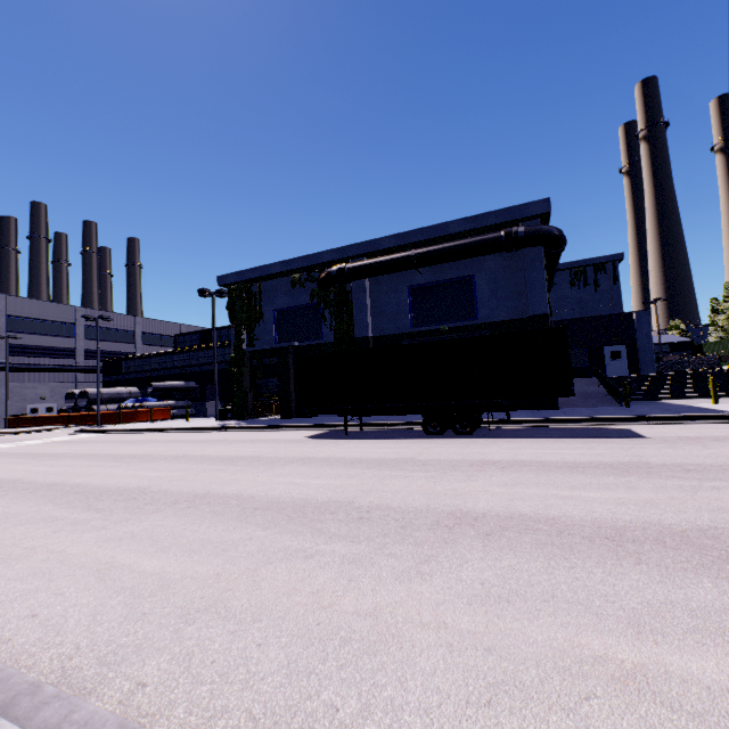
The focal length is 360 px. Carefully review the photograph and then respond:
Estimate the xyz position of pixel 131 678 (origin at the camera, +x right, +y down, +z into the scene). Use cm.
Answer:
(-159, 214, 249)

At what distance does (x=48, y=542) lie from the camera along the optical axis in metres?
5.13

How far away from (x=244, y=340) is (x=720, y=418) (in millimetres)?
25395

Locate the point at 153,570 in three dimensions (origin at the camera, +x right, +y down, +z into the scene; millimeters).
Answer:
(-2366, 2303, 4082)

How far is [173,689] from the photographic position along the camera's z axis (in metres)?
2.37

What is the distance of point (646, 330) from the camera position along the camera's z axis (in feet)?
93.5

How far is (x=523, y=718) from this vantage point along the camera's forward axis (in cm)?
201

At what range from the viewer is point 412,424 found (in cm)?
1678

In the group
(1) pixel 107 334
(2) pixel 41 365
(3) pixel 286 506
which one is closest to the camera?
(3) pixel 286 506

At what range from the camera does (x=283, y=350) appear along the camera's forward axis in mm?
25094

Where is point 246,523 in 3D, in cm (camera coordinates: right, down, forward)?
(-175, 236, 541)

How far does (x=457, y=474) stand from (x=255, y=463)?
18.8 feet

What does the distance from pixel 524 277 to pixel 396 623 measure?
19.4 meters

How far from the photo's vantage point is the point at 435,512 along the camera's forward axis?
539 cm

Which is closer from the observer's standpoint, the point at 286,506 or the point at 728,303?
the point at 286,506

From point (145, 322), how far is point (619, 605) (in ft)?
214

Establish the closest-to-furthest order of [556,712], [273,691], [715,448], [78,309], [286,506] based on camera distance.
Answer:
[556,712] < [273,691] < [286,506] < [715,448] < [78,309]

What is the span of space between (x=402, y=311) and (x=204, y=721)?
2109 cm

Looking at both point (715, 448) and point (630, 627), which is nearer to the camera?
point (630, 627)

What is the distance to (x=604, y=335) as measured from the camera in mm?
29766

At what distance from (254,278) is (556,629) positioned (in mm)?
26013

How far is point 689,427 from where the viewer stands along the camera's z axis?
11.8m

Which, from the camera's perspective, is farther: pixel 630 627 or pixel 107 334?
pixel 107 334
